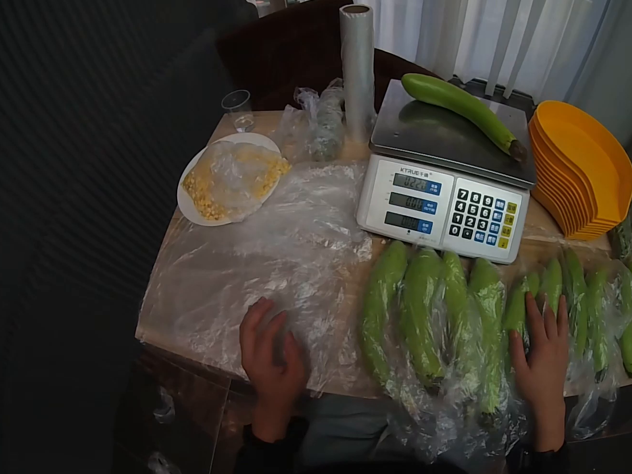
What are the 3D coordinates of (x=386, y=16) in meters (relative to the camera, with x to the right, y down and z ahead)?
(0.390, -1.392, 1.435)

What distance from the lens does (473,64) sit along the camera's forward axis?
1532 mm

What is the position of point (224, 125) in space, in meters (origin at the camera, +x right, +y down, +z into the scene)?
(-0.231, -0.273, 0.668)

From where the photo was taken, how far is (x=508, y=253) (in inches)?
16.21

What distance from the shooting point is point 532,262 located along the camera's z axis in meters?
0.42

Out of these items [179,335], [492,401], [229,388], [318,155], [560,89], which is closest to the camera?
[492,401]

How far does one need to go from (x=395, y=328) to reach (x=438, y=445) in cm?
19.2

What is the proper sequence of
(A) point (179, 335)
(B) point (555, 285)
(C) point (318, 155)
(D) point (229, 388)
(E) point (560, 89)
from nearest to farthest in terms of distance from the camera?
(B) point (555, 285), (A) point (179, 335), (C) point (318, 155), (D) point (229, 388), (E) point (560, 89)

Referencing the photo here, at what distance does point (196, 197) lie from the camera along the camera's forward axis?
0.55 m

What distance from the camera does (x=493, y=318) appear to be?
365 mm

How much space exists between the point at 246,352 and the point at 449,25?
1967 millimetres

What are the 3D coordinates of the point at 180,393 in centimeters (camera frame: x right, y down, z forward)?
(-62.5, 67.6, 108.1)

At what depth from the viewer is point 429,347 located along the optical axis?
1.200 ft

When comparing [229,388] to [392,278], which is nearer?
[392,278]

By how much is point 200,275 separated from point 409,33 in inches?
73.56

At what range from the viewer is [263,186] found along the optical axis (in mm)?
566

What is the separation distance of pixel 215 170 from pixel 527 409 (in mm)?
615

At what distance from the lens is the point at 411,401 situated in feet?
1.14

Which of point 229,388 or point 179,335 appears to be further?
point 229,388

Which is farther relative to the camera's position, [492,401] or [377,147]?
[377,147]

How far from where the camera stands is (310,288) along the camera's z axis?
47.8 cm

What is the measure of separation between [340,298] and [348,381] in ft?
0.44

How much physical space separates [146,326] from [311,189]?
16.54 inches
